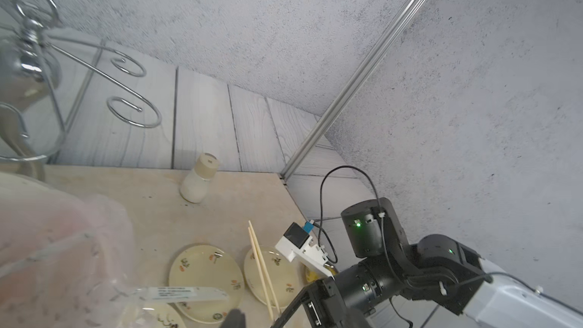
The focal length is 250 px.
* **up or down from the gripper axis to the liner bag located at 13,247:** Down.
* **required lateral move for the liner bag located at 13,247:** Left.
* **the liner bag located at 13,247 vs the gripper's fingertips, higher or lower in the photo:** Higher.
